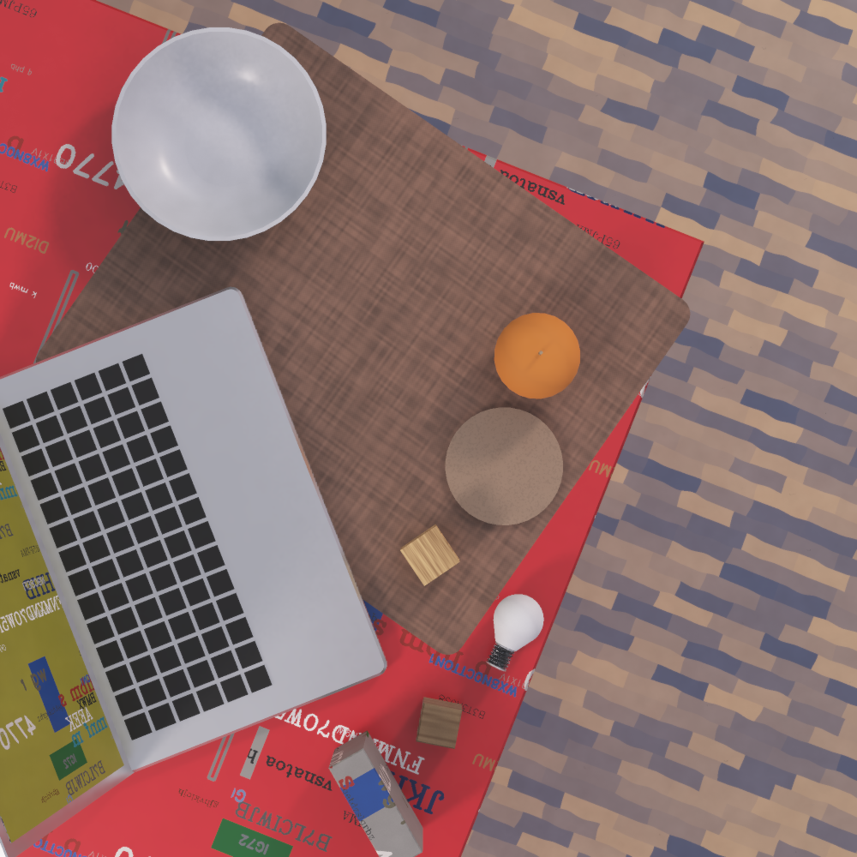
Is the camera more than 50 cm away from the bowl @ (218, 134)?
Yep.
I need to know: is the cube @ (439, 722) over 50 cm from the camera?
Yep.
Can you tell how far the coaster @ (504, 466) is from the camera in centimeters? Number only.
114.2
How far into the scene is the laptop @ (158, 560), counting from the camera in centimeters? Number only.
113.2
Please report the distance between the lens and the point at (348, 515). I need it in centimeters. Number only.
114.6
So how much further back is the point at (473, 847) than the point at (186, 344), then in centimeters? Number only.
86.2
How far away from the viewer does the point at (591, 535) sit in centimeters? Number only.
200.4
